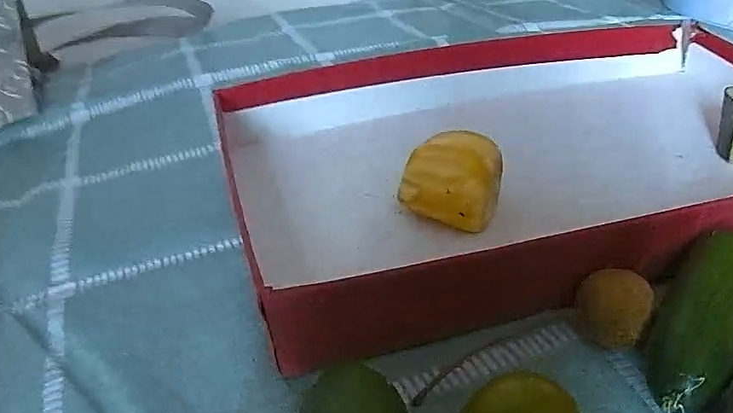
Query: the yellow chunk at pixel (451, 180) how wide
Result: approximately 3.9 cm
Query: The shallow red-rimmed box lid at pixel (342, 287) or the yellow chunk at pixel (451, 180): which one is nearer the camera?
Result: the shallow red-rimmed box lid
